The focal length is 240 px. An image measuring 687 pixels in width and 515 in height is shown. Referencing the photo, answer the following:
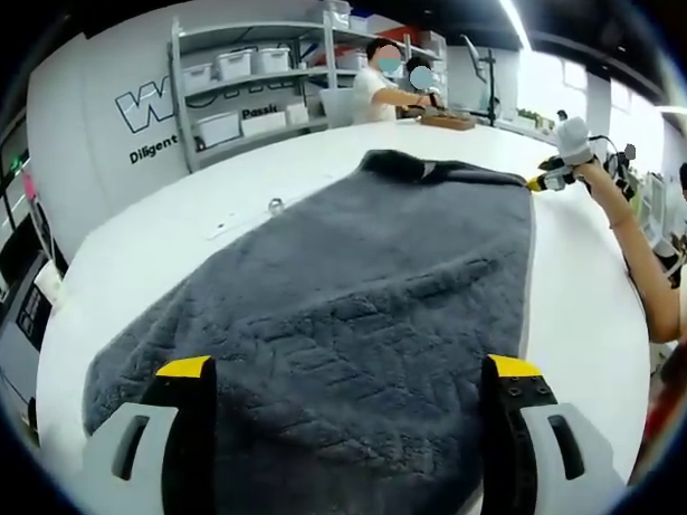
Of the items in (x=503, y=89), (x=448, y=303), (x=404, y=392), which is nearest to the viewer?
(x=404, y=392)

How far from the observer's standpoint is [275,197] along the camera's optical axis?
1.268ft

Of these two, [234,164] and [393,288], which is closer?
[393,288]

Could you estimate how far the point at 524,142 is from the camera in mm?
896

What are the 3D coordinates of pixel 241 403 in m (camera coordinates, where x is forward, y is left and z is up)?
(0.122, 0.066, -0.094)

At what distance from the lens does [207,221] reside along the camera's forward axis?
1.142ft

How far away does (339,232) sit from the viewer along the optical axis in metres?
0.27

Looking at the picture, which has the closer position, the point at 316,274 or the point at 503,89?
the point at 316,274

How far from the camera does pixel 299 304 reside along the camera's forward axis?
189 mm

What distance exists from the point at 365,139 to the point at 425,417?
0.82 metres

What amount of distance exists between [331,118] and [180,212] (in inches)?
59.18

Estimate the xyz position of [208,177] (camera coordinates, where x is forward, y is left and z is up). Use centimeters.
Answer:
(60.6, 41.1, 24.2)

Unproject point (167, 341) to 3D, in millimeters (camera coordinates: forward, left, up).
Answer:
(156, 155, -73)

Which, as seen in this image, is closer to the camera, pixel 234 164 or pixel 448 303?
pixel 448 303

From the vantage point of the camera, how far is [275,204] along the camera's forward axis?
360 millimetres

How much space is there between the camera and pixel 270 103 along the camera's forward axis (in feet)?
7.38

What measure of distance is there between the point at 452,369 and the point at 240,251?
0.24 metres

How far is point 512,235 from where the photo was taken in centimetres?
24.0

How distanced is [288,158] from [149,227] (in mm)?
417

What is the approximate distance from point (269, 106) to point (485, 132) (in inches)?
91.52

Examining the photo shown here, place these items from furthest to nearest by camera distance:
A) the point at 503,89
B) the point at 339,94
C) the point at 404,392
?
the point at 503,89
the point at 339,94
the point at 404,392

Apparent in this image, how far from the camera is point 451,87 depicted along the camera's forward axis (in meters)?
3.61

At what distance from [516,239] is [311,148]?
65.7 centimetres
